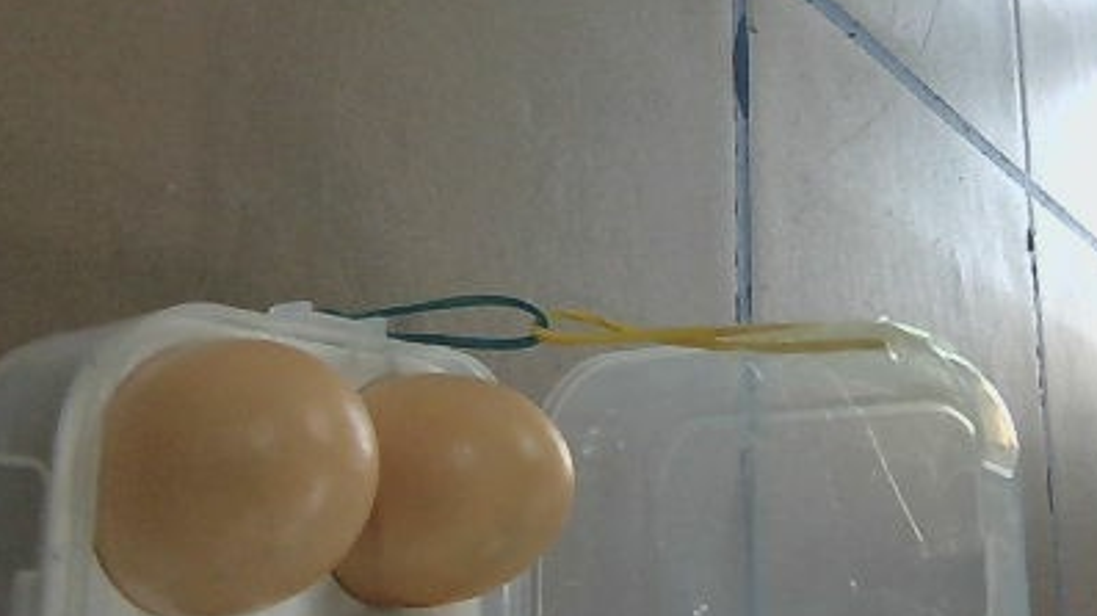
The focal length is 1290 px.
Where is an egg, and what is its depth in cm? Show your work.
Position in the image: (241, 465)
Edge pixels: (100, 477), (377, 477)
Size in the image = 377 - 100 = 277 px
Real size ≈ 4.1 cm
Distance from the camera = focal length × real size / size in the image = 1290 × 4.1 / 277 = 19.1 cm
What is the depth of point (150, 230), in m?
0.242
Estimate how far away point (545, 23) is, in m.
0.366
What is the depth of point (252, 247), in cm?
26.3
